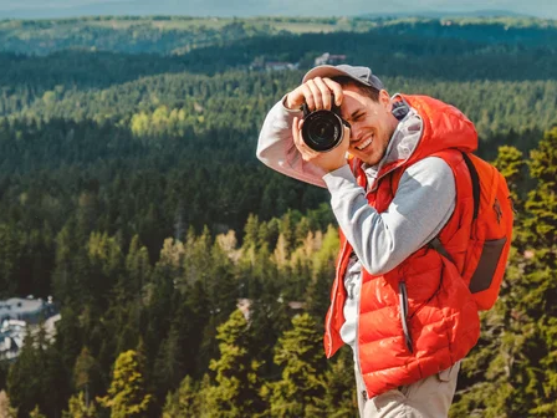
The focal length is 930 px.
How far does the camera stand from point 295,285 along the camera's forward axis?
221ft

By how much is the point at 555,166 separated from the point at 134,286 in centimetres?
5834

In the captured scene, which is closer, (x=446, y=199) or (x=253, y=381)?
(x=446, y=199)

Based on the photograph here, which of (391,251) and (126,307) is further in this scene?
(126,307)

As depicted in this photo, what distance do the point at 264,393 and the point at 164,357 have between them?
74.3 feet

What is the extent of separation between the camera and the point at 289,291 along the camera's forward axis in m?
65.1

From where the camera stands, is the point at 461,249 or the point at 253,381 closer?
the point at 461,249

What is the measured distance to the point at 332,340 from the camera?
569 centimetres

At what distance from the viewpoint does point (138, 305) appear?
214ft

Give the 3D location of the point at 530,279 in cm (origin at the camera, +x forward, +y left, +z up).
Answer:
(2112, -565, -158)

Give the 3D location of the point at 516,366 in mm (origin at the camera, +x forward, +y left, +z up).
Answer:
(21611, -5474, -3619)

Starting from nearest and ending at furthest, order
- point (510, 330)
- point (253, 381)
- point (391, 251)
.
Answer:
point (391, 251) < point (510, 330) < point (253, 381)

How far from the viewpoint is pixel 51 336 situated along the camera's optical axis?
64.5 metres

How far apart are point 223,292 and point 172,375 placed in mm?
12698

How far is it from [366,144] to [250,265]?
237 ft

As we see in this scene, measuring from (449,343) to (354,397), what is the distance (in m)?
23.0

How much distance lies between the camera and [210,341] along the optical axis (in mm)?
54483

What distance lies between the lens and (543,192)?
867 inches

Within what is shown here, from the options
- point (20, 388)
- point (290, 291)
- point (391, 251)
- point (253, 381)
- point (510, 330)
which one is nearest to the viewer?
point (391, 251)

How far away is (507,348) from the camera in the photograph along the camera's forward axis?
20735mm

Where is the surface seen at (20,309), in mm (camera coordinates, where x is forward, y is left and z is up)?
(77182, 21618, -8391)

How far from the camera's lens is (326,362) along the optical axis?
35.1 meters

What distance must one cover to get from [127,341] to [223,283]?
34.3ft
